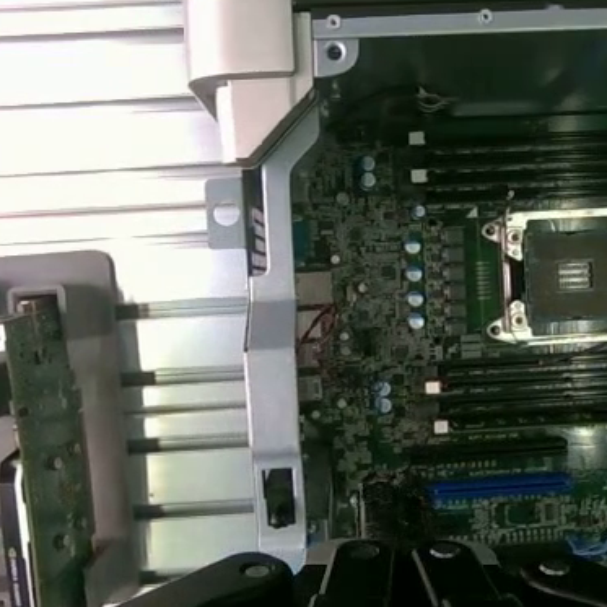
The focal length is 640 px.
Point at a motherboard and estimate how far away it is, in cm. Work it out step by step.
Position in the image: (555, 313)
Endpoints: (552, 117), (556, 540)
Span in the image = √((556 - 552)² + (540 - 117)²) = 423 px
Actual span ≈ 24.0 cm
Depth = focal length · actual span / span in the image = 640 · 24.0 / 423 = 36.3 cm
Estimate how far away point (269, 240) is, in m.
0.22
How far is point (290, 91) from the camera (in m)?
0.21
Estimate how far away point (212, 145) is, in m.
0.37
